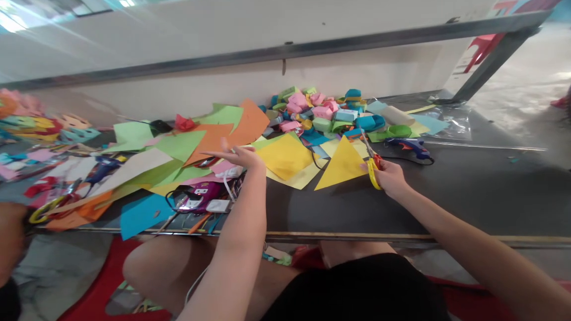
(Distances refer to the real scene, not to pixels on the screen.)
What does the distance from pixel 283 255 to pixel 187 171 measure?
83.0 centimetres

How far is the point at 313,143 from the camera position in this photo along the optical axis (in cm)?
52.0

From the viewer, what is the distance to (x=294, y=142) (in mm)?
506

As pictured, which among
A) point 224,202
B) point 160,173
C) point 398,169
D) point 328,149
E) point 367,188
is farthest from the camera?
point 160,173

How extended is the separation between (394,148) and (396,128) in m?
0.123

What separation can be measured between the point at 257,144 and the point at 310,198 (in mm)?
273

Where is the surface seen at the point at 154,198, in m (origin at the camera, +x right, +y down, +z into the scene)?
(-0.373, 0.145, 0.500)

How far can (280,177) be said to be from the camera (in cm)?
43.8

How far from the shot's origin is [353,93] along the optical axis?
0.550 m

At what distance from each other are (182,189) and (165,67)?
1.587 feet

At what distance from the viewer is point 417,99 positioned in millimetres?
601

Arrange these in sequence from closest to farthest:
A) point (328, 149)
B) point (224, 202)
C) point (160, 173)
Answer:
point (224, 202)
point (328, 149)
point (160, 173)

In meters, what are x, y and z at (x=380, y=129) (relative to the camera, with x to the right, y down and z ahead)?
(0.322, -0.140, 0.505)

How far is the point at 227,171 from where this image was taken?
18.49 inches

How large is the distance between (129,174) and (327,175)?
619 mm

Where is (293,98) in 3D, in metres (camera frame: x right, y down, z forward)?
(0.031, -0.279, 0.549)

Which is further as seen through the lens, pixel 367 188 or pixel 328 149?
pixel 328 149

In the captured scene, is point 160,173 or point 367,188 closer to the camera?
point 367,188

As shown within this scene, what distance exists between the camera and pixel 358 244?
0.370m

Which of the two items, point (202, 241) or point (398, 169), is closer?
point (398, 169)

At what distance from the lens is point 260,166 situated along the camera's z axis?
1.322 feet

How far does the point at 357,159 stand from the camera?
369mm

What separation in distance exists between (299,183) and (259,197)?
11.2 cm
